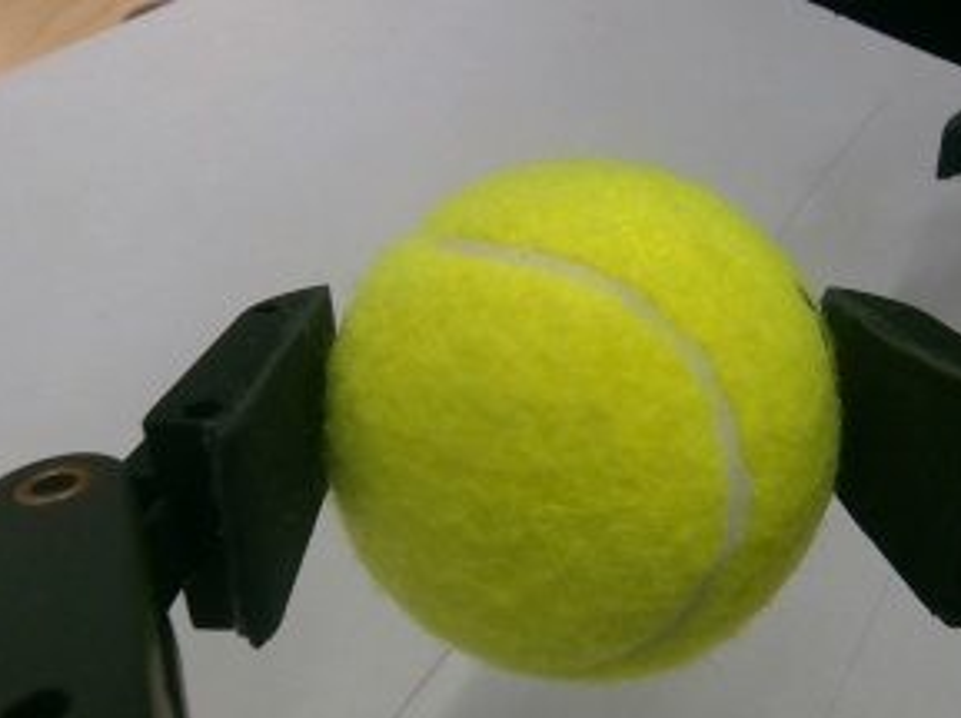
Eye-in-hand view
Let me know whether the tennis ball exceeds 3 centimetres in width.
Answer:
Yes.
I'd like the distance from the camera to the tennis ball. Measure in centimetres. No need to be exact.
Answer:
8 centimetres.
